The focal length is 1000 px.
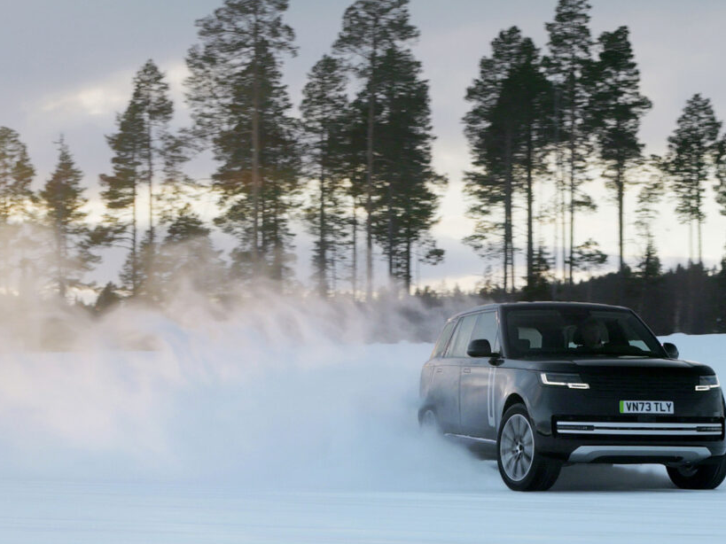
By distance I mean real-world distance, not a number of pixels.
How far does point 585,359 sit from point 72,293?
59424 mm

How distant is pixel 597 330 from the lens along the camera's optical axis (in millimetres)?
9656

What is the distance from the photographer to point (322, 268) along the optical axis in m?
56.5

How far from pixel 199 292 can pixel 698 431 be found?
41160 millimetres

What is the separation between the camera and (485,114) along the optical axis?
1826 inches

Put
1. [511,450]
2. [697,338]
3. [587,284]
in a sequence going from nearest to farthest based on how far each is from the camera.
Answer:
1. [511,450]
2. [697,338]
3. [587,284]

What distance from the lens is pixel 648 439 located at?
8298 mm

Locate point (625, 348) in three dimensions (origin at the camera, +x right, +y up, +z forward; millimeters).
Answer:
(2502, -731, 9495)

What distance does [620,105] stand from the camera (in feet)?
152

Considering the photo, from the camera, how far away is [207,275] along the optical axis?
4653cm

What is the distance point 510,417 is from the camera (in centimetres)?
896

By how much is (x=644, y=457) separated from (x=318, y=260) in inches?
1917

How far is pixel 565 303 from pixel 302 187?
1492 inches

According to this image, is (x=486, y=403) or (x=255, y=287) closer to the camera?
(x=486, y=403)

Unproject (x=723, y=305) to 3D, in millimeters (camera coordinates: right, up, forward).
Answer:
(23378, -2155, 64357)

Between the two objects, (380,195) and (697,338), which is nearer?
(697,338)

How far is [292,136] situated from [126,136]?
15012 mm

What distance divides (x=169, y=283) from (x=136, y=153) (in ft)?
24.6

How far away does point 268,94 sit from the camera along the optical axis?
40873 millimetres

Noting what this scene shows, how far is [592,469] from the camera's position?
34.5 feet

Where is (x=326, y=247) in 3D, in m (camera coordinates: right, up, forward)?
(-2.06, 1.38, 56.71)

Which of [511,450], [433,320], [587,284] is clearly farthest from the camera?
[587,284]

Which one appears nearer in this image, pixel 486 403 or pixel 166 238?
pixel 486 403
